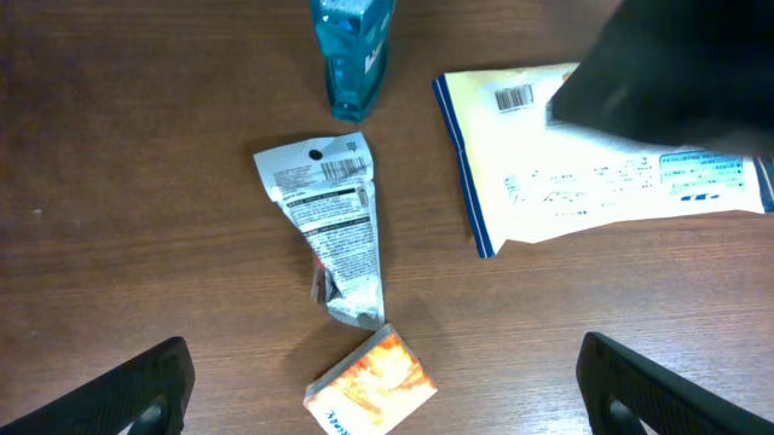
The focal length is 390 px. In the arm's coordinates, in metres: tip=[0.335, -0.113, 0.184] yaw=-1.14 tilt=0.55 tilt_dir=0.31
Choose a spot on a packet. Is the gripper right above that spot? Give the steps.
Packet: pixel (316, 170)
Spot straight below the gripper: (366, 291)
Error right in the image ~ -0.035 m
Error up in the image ~ 0.080 m
Image right, in the arm's axes = (cos(yaw), sin(yaw)) = (cos(-1.14), sin(-1.14)) = (0.418, -0.909)
Image up, in the arm's axes = (-sin(yaw), cos(yaw)) = (0.909, 0.418)
Move = error right * image right + error up * image up = -0.035 * (0.418, -0.909) + 0.080 * (0.909, 0.418) = (0.058, 0.065) m
New position = tip + move = (0.335, -0.113) + (0.058, 0.065) = (0.393, -0.048) m
Distance to move = sqrt(0.058**2 + 0.065**2) = 0.087 m
Lined up (within 0.02 m)? 0.087 >= 0.02, so no
